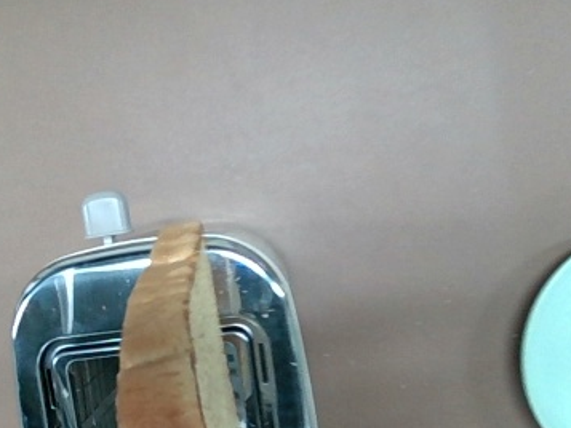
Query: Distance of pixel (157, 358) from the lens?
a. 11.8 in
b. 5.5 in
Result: b
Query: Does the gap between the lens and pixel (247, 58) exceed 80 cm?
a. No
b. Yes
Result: a
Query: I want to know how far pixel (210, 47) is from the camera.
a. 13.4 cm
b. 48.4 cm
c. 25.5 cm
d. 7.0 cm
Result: b
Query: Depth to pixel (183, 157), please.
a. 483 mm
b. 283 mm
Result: a
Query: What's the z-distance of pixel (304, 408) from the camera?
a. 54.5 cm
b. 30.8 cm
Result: b
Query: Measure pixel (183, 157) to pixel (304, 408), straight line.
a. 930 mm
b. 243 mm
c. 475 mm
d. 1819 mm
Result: b
